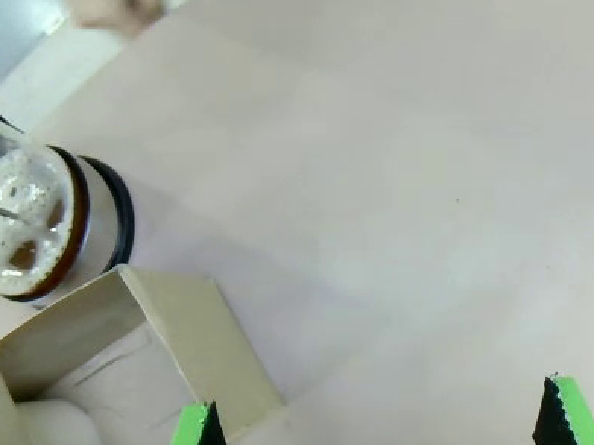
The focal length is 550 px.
Question: Of the spot at pixel column 433, row 386 and the spot at pixel column 9, row 100, which has the smaller depth?
Answer: The spot at pixel column 433, row 386.

Question: The spot at pixel column 240, row 69 or the spot at pixel column 482, row 322, farther from camera?
Answer: The spot at pixel column 240, row 69.

Question: What's the camera's distance to the spot at pixel column 166, row 401?
Answer: Approximately 30.2 cm.

Question: Compute the depth of the spot at pixel column 310, row 429 in camera coordinates.
Answer: Approximately 27.8 cm.

Question: How much distance lies between the spot at pixel column 60, row 386 and the spot at pixel column 310, row 429, point to point?
Answer: Approximately 16.8 cm.

Question: Looking at this photo, what's the depth of the spot at pixel column 60, row 386?
Answer: Approximately 32.3 cm.

Question: Let me check the distance from the spot at pixel column 9, row 100 to the spot at pixel column 433, row 386.
Answer: Approximately 173.4 cm.

Question: How far apart are the spot at pixel column 482, row 322 and the spot at pixel column 240, row 69 in real space, point to point?
Answer: Approximately 20.8 cm.

